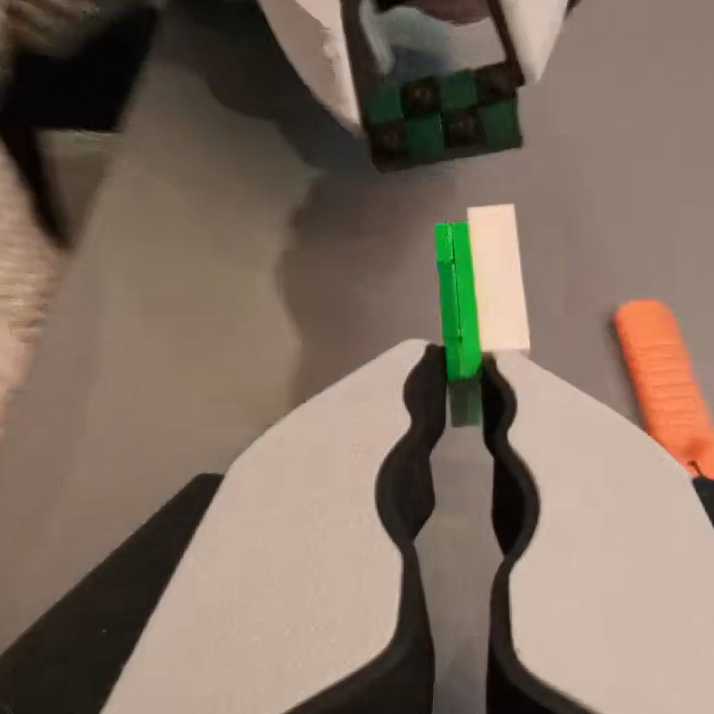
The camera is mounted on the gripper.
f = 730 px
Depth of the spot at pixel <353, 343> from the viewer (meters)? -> 0.220m
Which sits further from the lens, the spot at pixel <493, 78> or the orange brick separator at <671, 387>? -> The orange brick separator at <671, 387>
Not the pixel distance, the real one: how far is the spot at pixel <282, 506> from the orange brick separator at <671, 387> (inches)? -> 5.6in
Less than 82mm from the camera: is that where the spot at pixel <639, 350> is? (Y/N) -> N
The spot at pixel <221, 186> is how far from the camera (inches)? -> 10.3in
